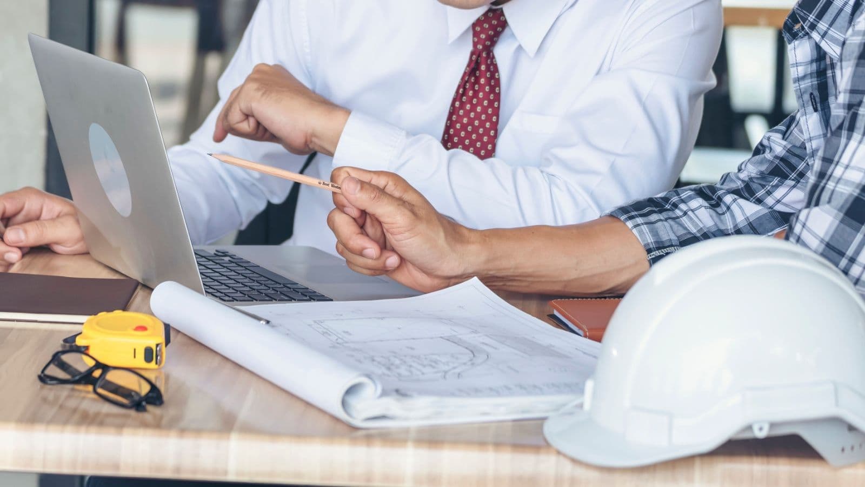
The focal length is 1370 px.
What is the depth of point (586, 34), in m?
2.146
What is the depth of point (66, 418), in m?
1.200
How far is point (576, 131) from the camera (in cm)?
201.4
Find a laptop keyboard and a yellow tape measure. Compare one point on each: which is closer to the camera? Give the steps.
Laptop keyboard: pixel (247, 280), depth ≈ 167.4 cm
Yellow tape measure: pixel (125, 340), depth ≈ 128.9 cm
Comparison: 128.9 < 167.4
Closer to the camera: yellow tape measure
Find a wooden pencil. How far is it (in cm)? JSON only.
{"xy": [279, 172], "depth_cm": 156.2}
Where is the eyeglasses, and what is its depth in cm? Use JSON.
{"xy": [101, 380], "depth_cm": 124.9}
